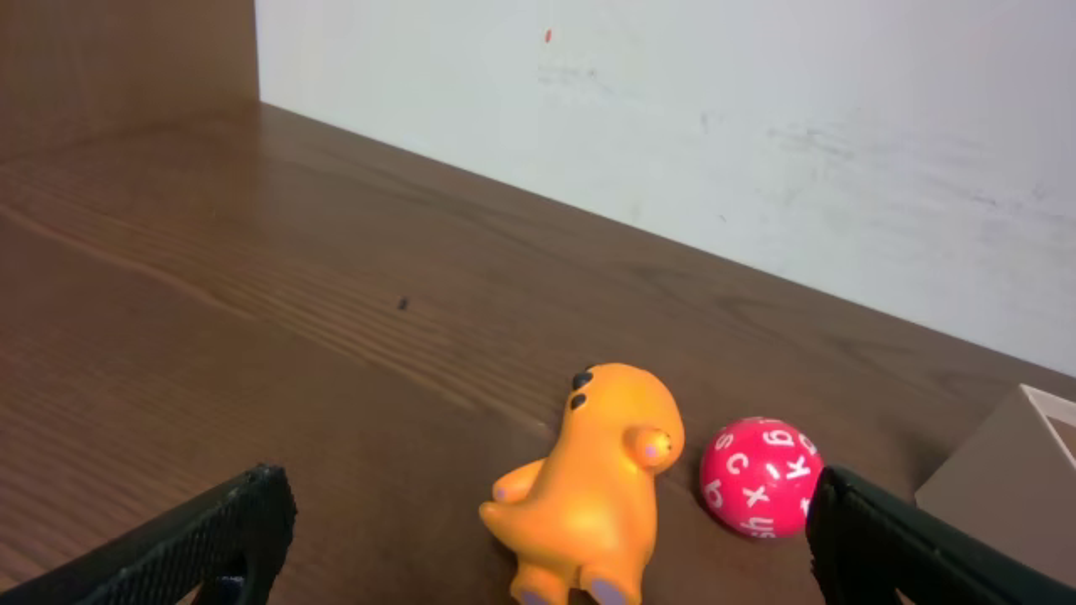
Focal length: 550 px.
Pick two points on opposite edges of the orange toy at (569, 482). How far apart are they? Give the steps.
True size ≈ 6.4 cm
Opposite edges: (519, 468), (655, 507)
Size in pixels = √((655 − 519)² + (507 − 468)²) = 141 px
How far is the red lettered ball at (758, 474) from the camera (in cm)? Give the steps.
True size ≈ 6.2 cm
Opposite edges: (741, 531), (776, 420)
Size in pixels = √((776 − 741)² + (531 − 420)²) = 116 px
Distance = focal length × true size ÷ size in pixels = 550 × 6.2 ÷ 116 = 29.4 cm
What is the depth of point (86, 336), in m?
0.32
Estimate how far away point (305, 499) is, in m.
0.26
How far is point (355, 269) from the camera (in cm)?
43.3
